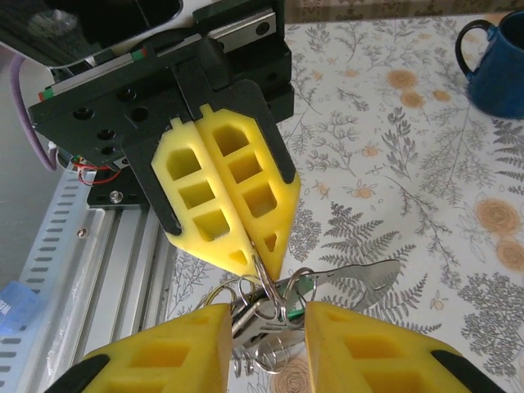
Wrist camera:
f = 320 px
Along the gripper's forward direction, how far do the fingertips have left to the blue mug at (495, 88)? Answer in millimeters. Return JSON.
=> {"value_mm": 304}
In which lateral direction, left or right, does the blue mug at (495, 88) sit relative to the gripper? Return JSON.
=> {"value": "right"}
